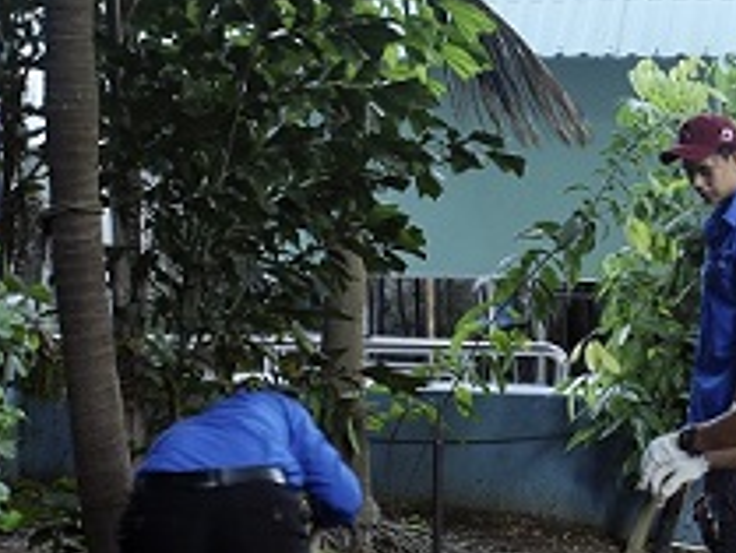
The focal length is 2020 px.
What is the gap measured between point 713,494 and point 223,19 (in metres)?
2.47

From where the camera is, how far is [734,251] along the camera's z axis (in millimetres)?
6134

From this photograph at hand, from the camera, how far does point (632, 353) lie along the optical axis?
28.7 feet

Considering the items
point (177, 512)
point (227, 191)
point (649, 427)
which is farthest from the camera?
point (649, 427)

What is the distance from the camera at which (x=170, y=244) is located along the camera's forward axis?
17.8 ft

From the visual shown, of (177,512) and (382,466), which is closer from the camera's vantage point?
(177,512)

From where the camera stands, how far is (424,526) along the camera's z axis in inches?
357

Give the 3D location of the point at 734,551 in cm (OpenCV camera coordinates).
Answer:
(122, 91, 663)

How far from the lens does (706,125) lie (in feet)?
20.5

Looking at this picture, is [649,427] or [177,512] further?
[649,427]

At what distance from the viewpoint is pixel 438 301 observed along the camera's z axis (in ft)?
42.6

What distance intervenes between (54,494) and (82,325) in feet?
2.79

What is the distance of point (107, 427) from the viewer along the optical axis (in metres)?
4.96

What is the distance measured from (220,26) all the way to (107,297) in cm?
77

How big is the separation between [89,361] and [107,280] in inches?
13.1

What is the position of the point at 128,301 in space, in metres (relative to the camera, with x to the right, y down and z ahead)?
(-0.65, 0.07, 5.58)

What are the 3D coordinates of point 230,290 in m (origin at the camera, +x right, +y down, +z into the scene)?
(-0.36, 0.04, 5.42)

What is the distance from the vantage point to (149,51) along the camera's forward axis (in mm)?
5354

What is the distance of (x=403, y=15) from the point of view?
535cm

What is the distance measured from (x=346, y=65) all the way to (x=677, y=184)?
3552 mm

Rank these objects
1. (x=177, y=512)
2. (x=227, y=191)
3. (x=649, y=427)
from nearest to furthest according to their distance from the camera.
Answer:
(x=177, y=512), (x=227, y=191), (x=649, y=427)

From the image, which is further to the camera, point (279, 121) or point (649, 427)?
point (649, 427)

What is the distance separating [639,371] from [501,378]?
30.0 inches
